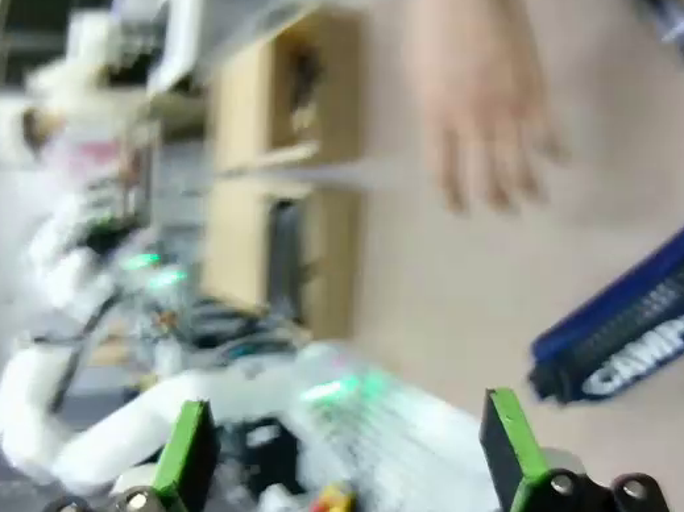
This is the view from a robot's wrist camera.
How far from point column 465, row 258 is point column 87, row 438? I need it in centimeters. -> Estimated: 78.2 cm.
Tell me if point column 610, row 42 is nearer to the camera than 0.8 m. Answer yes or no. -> Yes.
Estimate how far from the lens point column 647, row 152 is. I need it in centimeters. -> Estimated at 35.5 cm.
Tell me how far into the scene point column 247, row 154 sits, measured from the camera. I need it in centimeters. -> Roughly 88.0 cm.
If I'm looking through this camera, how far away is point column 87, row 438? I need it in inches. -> Roughly 31.9 in from the viewpoint.
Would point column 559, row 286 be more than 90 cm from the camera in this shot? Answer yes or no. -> No.
